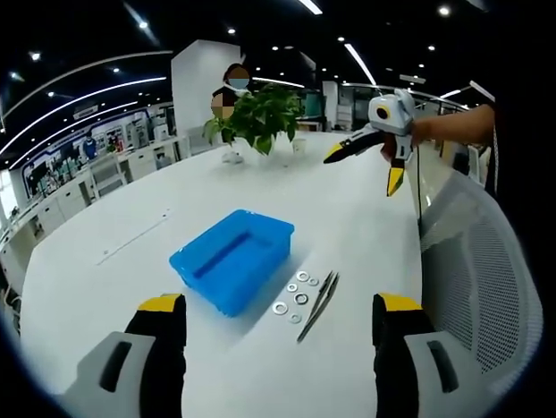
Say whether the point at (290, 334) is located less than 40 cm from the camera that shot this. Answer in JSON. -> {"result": true}
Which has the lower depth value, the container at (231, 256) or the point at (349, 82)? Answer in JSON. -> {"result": "container at (231, 256)"}
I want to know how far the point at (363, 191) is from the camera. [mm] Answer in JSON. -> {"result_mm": 519}
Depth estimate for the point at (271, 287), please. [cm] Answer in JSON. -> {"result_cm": 25.5}
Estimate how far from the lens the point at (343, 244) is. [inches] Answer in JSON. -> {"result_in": 12.8}
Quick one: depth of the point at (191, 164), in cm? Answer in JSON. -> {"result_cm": 91.4}
